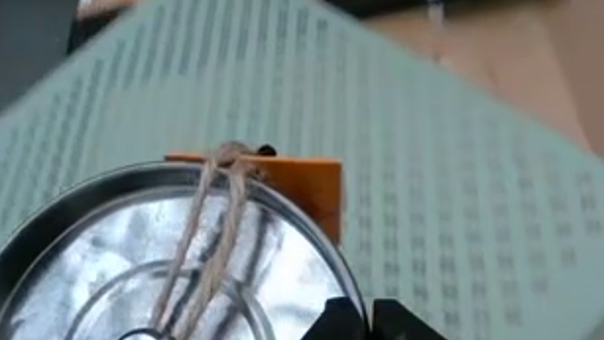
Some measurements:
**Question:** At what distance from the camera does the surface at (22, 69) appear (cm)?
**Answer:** About 205.5 centimeters.

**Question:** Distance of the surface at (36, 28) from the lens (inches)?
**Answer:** About 85.0 inches.

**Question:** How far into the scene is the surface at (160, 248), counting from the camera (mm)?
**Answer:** About 126 millimeters.

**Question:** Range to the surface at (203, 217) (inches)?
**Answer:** About 4.9 inches.

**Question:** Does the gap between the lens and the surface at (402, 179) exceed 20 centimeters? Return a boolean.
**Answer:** True

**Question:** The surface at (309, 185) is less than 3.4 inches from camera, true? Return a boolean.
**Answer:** False

